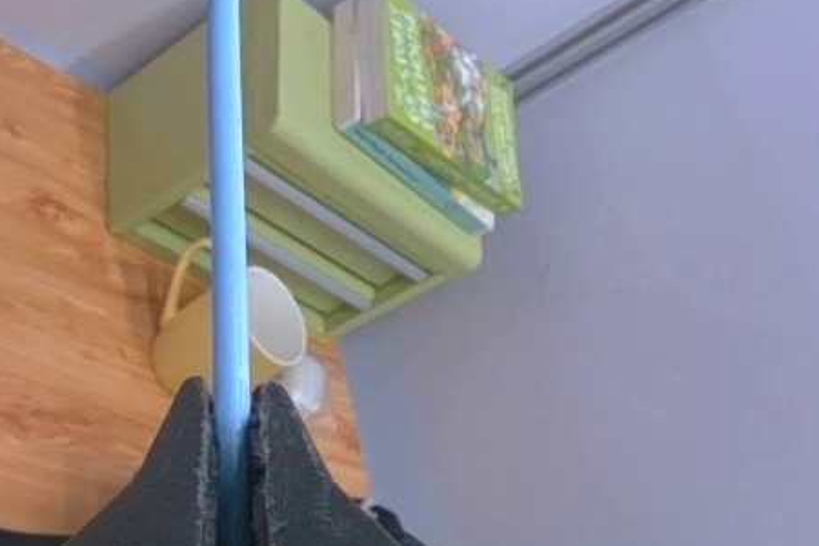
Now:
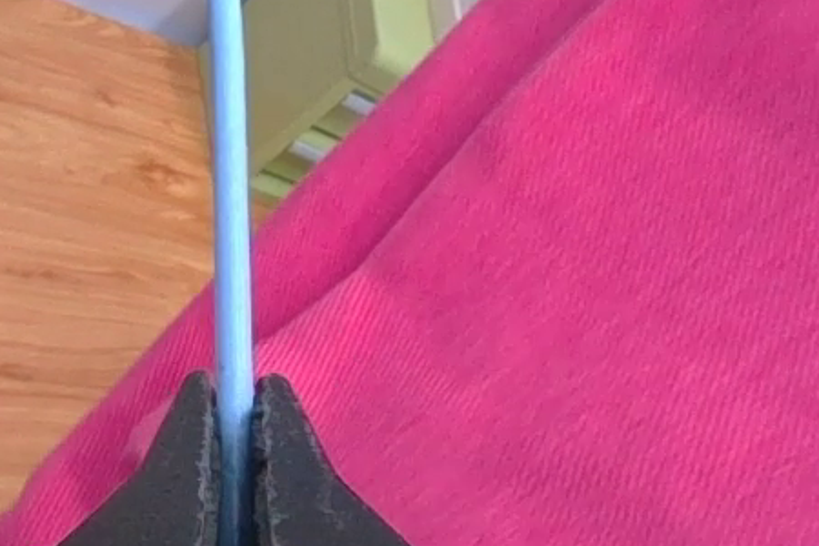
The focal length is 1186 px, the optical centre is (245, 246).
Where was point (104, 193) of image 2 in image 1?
out of view
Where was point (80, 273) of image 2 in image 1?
out of view
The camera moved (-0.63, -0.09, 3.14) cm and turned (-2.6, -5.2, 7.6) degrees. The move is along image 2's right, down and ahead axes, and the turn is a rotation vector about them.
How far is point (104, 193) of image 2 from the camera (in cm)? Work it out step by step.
In image 1: out of view, so can't triangulate
Depth by eye: about 84.8 cm
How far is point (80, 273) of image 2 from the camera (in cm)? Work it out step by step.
In image 1: out of view, so can't triangulate
Depth by eye: about 79.2 cm
